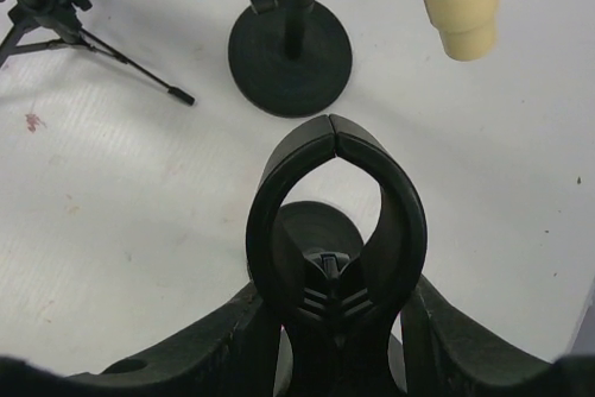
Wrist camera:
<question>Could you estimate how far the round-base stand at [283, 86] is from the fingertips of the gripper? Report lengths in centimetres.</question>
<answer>31.9cm.</answer>
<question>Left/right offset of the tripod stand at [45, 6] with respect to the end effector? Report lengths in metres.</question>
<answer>Left: 0.211m.</answer>
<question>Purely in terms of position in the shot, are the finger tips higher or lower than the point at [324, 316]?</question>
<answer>Higher.</answer>
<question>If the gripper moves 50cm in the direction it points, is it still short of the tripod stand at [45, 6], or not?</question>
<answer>No.</answer>
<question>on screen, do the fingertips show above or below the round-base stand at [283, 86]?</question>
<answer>Below.</answer>
